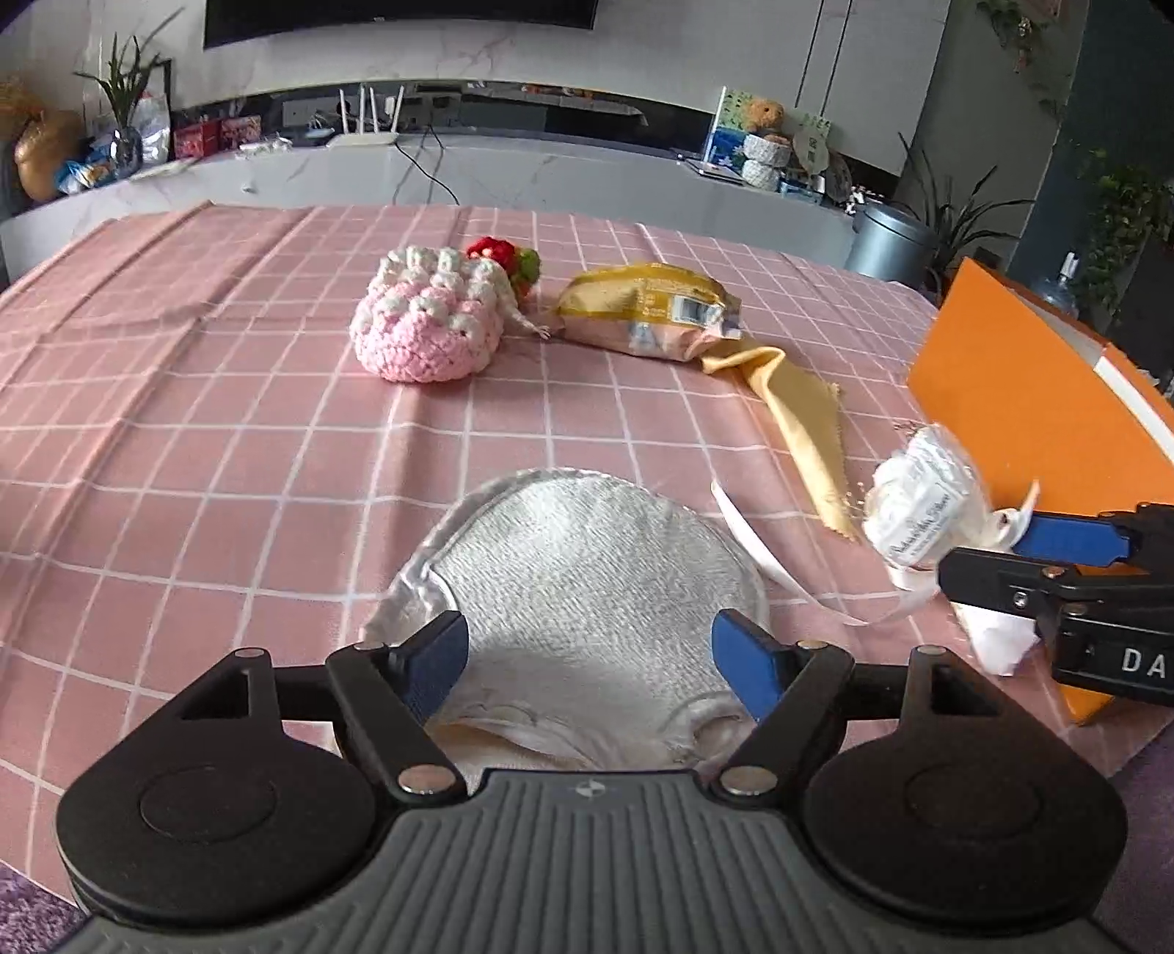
Q: Which has the lower depth value, the snack packet at (x=650, y=310) or the pink checked cloth at (x=213, y=485)?
A: In this photo, of the snack packet at (x=650, y=310) and the pink checked cloth at (x=213, y=485), the one closer to the camera is the pink checked cloth.
Q: I need the actual distance from the snack packet at (x=650, y=310) to the pink checked cloth at (x=213, y=485), not the on-screen one. Round it.
A: Measured in 3D, the distance from the snack packet at (x=650, y=310) to the pink checked cloth at (x=213, y=485) is 25cm.
Q: The snack packet at (x=650, y=310) — real length? Round it.
A: The estimate for the length of the snack packet at (x=650, y=310) is 11cm.
Q: How far away from the viewer does the red-and-green knitted toy sit? Round it.
A: Looking through the camera, the red-and-green knitted toy is about 31cm away.
